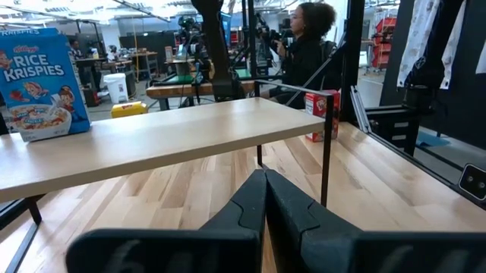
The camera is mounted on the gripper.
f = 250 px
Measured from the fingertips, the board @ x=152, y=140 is 0.215 m away.
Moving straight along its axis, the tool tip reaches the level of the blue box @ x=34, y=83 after 0.201 m.
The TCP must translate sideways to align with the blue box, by 0.264 m to the left.
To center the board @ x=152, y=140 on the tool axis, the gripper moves 0.119 m to the left and 0.045 m down.
